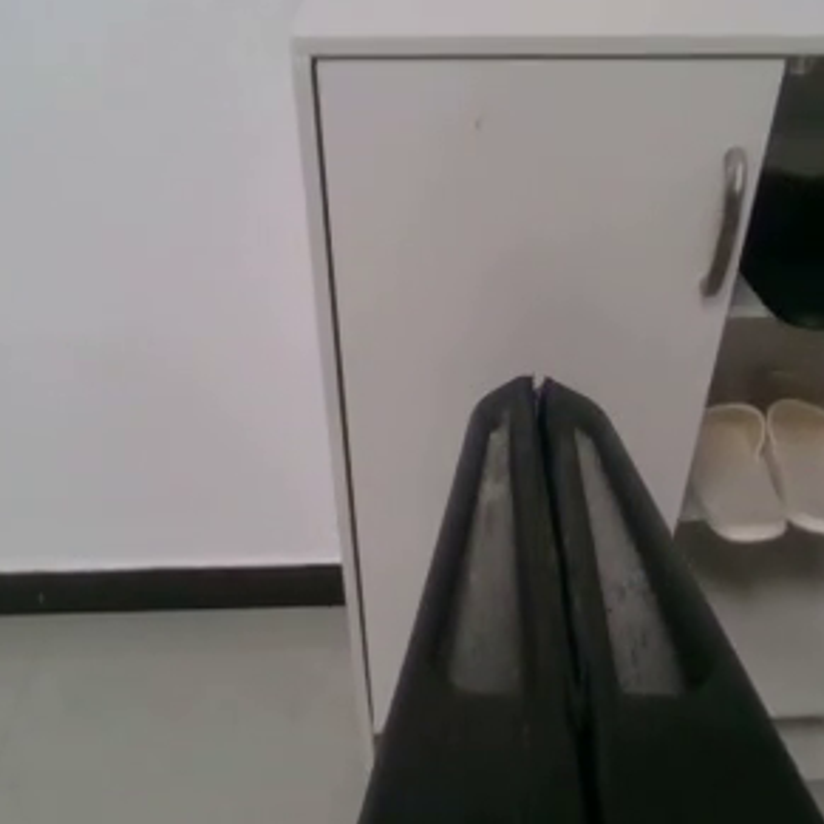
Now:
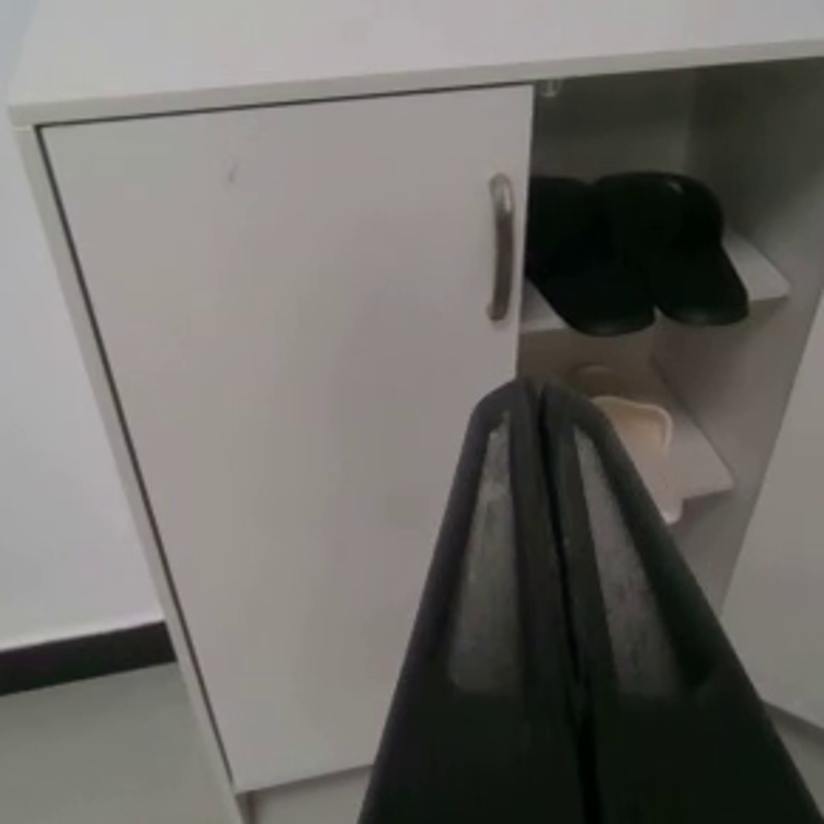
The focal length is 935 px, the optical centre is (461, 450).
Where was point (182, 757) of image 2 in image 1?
[323, 695]
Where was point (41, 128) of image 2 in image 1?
[317, 61]
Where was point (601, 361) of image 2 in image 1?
[789, 366]
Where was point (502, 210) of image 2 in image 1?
[732, 188]
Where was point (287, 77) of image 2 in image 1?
[548, 33]
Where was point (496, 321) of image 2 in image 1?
[708, 298]
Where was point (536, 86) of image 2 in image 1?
[788, 61]
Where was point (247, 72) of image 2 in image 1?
[510, 25]
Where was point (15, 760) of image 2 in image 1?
[174, 671]
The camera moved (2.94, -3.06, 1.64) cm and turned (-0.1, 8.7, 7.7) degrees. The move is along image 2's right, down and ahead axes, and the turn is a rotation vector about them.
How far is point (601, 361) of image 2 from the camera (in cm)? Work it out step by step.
Same point in image 1: (789, 366)
Lens distortion: small
With the camera's turn undone = (789, 366) rotated by (0.1, -8.7, -7.7) degrees = (623, 335)
Disparity in y = 335 - 361 = -26 px
Pixels from centre = 335 - 450 = -115 px
Depth = (focal length × move down - pixels from centre × move ahead) / disparity = (935 × (-3.06) - (-115) × 1.64) / (-26) = (-2861.1 - (-188.6)) / (-26) = -2672.5 / (-26) = 102.8 cm
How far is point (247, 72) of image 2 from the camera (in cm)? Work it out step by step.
Same point in image 1: (510, 25)
Lens distortion: small
With the camera's turn undone = (510, 25) rotated by (0.1, -8.7, -7.7) degrees = (310, 26)
Disparity in x = 310 - 247 = 63 px
Pixels from centre = 310 - 461 = -151 px
Depth = (focal length × move right - pixels from centre × move ahead) / disparity = (935 × 2.94 - (-151) × 1.64) / 63 = (2748.9 - (-247.64)) / 63 = 2996.54 / 63 = 47.6 cm
